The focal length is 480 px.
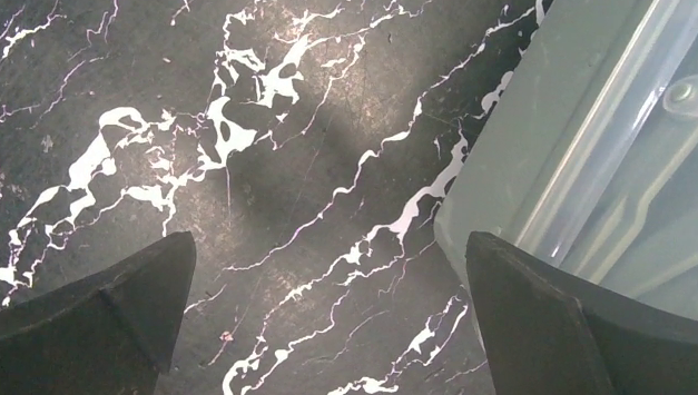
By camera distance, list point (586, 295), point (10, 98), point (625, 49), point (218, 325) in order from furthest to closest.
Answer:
point (218, 325) → point (10, 98) → point (625, 49) → point (586, 295)

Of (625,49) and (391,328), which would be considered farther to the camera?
(391,328)

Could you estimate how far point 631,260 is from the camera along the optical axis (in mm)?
132

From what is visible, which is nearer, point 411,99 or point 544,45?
point 544,45

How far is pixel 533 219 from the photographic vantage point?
151 mm

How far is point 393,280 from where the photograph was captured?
26.9cm

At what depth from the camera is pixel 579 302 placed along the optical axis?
88 mm

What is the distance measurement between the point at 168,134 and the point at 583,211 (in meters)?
0.185

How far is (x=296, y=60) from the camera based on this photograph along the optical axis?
234 millimetres

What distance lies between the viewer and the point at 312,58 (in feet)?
0.770

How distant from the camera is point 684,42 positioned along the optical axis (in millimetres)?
136

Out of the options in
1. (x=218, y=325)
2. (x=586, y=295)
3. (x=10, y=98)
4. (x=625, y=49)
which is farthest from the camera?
(x=218, y=325)

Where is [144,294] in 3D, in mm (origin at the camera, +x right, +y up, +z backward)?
(-47, -22, -111)

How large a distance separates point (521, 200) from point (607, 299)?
0.080 metres

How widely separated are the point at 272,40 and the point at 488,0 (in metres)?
0.110

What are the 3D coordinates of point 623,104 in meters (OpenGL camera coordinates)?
(0.080, 0.027, -0.141)

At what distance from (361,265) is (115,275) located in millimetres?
171

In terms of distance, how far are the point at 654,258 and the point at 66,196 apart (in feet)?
0.798

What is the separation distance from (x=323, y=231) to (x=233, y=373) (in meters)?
0.095

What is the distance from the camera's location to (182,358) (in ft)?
0.859

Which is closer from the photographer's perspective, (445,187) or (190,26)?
(190,26)

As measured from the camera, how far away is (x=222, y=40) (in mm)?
227

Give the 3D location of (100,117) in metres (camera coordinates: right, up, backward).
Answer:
(-0.119, 0.039, -0.227)
